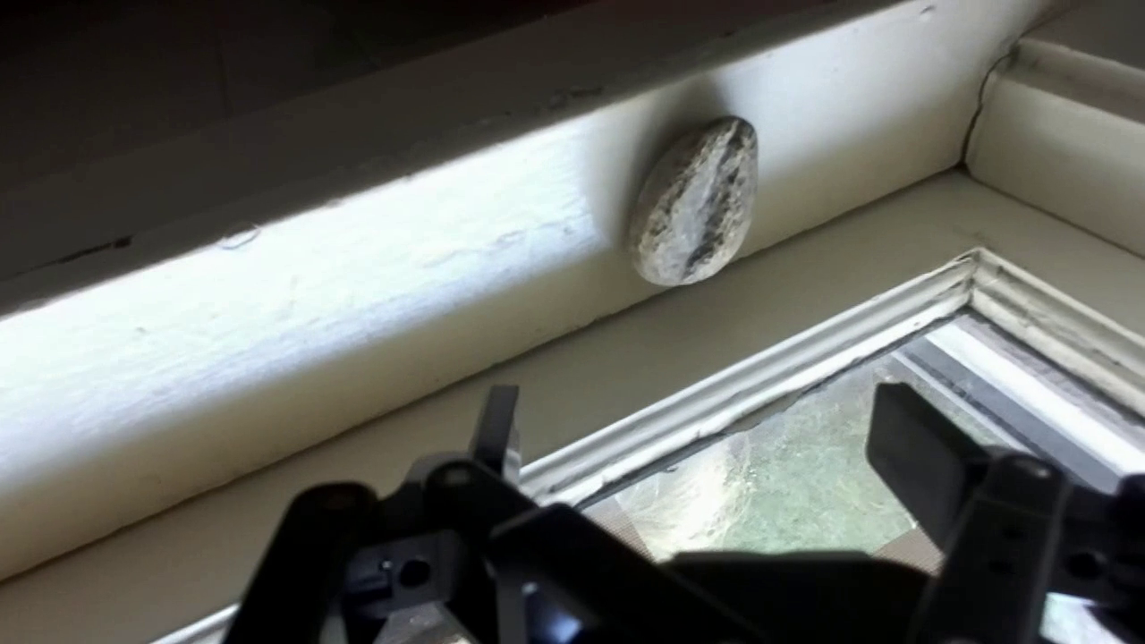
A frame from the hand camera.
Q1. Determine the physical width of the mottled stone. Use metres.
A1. roughly 0.038m

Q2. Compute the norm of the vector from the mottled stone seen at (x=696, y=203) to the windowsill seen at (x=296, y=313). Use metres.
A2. Around 0.125m, point to point.

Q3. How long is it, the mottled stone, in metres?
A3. around 0.058m

